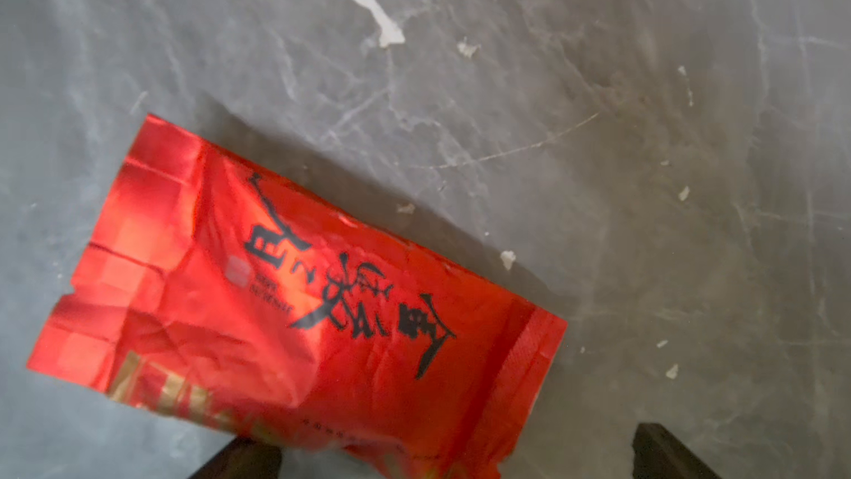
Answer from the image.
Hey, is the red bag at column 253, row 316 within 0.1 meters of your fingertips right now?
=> Yep
